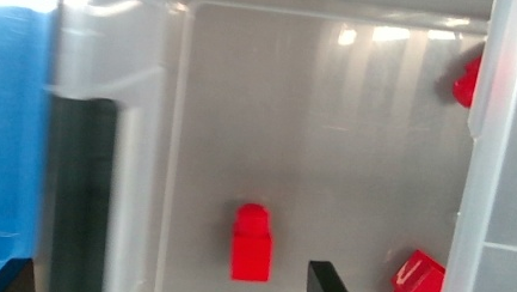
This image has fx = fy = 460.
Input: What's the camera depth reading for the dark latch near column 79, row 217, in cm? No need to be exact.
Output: 22 centimeters
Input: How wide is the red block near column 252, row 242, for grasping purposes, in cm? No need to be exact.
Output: 3 centimeters
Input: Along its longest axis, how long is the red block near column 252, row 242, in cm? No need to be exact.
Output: 6 centimeters
